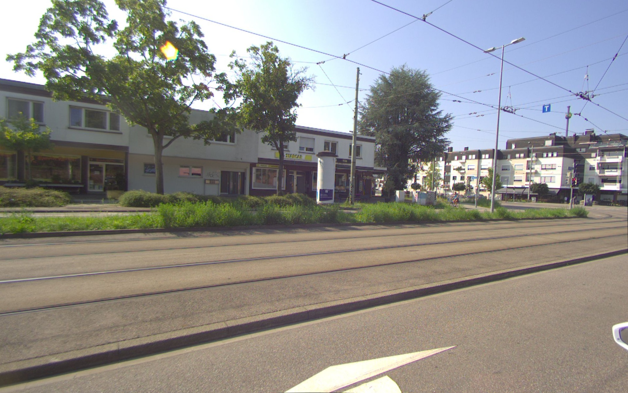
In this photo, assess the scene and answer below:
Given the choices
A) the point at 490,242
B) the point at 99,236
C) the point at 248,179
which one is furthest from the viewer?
the point at 248,179

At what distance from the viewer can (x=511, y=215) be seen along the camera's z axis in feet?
64.8

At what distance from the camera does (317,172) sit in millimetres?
25161

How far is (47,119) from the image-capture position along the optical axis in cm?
2116

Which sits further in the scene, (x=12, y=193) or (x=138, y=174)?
(x=138, y=174)

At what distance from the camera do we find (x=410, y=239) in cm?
963

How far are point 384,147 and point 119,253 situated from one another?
42367 mm

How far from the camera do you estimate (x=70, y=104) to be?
2200 centimetres

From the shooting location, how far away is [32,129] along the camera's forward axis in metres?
19.0

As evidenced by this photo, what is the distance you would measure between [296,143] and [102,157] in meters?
15.9

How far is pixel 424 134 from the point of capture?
4828 centimetres

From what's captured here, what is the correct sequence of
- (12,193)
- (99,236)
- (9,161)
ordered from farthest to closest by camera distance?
1. (9,161)
2. (12,193)
3. (99,236)

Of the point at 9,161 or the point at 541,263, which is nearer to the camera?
the point at 541,263

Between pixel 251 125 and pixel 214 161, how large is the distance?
737cm

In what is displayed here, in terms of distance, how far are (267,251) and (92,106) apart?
22.4 m

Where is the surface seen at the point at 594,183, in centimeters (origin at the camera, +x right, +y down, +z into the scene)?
(5978, -318, 6918)

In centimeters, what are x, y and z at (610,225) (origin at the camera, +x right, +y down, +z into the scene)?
(1557, 136, 1704)

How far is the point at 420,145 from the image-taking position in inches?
1815

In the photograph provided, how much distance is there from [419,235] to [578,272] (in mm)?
4367

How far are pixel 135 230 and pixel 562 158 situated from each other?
8987 centimetres

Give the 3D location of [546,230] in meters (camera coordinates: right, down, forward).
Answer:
(9.87, 1.29, 13.83)

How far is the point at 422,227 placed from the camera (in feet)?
42.3

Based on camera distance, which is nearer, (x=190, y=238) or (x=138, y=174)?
(x=190, y=238)
